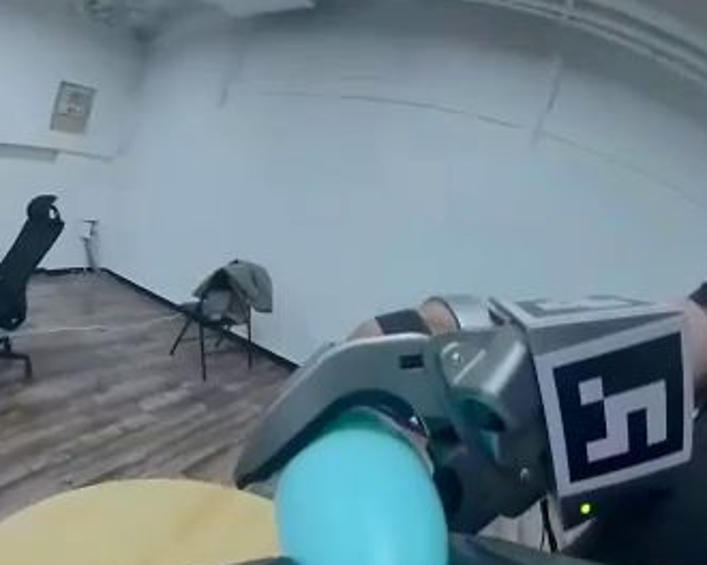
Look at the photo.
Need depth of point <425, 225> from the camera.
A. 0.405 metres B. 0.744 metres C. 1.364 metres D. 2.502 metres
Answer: D
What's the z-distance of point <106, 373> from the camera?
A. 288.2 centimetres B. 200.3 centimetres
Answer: B
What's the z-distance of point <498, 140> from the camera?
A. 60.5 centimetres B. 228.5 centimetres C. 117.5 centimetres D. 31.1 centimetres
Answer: B
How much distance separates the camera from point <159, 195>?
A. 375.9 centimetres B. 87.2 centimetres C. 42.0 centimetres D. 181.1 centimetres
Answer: A
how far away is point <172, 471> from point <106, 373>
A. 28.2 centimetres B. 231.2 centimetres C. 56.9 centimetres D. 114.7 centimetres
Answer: D
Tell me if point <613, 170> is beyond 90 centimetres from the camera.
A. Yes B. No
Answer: A
